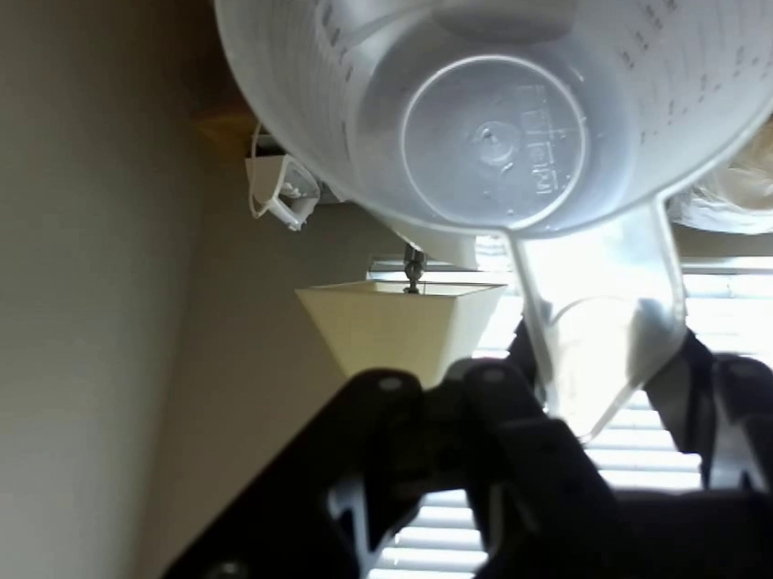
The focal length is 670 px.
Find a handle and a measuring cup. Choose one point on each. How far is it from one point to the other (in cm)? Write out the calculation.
Handle: at (601, 275), depth: about 14.9 cm
Measuring cup: at (511, 70), depth: about 22.5 cm
Gap in the image plane: about 6.8 cm
Depth gap = 22.5 - 14.9 = 7.6 cm
Total distance = sqrt(gap in the image plane^2 + depth gap^2) = sqrt(6.8^2 + 7.6^2) = 10.2 cm
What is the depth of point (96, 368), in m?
1.39
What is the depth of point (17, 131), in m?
1.11
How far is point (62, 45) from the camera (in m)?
1.19
